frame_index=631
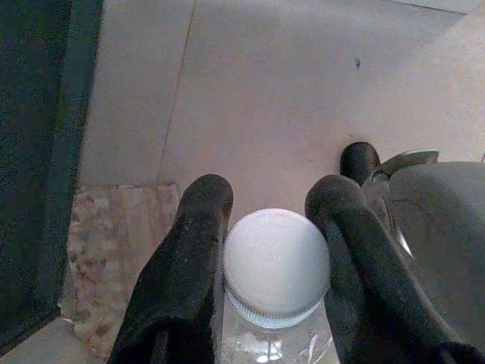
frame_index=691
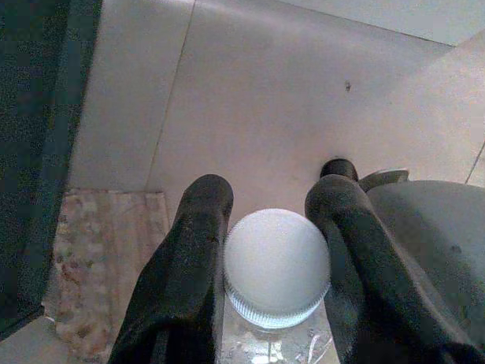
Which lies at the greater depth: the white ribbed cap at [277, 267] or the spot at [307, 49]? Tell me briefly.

I think the spot at [307, 49].

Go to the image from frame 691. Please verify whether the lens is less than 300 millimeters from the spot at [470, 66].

Nope

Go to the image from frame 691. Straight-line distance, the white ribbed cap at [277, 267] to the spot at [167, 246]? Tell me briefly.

Best guess: 25 millimeters.

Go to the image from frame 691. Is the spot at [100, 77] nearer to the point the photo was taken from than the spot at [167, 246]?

Nope

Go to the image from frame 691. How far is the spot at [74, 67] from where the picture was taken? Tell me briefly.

Around 664 millimeters.

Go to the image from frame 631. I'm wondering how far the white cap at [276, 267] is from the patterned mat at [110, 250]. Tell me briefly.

About 693 millimeters apart.

